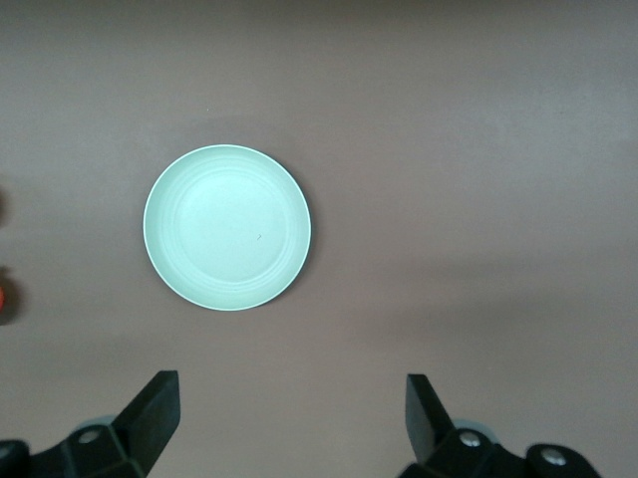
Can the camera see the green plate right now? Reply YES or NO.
YES

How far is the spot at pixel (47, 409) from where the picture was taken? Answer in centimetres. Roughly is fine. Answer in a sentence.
The estimated depth of the spot at pixel (47, 409) from the camera is 58 cm.

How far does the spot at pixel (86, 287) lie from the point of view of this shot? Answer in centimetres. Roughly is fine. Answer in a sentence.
From the lens, the spot at pixel (86, 287) is about 55 cm away.

